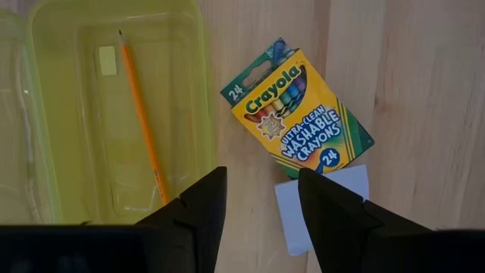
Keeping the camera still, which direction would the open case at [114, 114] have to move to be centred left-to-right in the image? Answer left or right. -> right
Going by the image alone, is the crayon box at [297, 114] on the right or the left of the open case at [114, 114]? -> right
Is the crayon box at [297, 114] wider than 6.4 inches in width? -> No.
